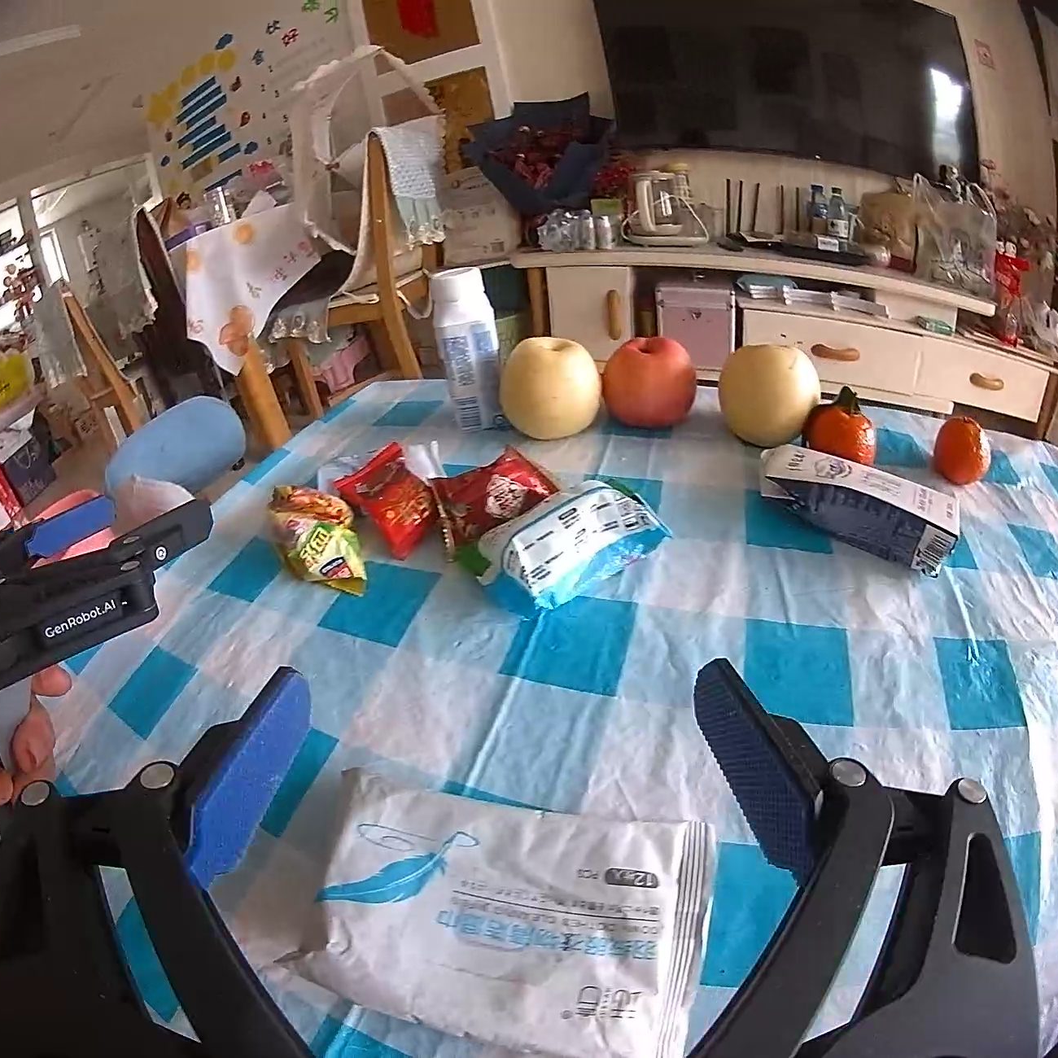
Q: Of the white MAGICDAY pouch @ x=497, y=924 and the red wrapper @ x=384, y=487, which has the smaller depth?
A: The white MAGICDAY pouch
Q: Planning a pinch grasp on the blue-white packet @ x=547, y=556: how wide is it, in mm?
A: Around 50 millimeters
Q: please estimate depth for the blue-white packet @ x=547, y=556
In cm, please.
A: Around 24.2 centimeters
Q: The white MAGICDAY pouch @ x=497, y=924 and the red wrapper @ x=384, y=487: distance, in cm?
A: Around 25.3 centimeters
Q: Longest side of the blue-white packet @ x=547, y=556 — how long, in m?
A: Around 0.092 meters
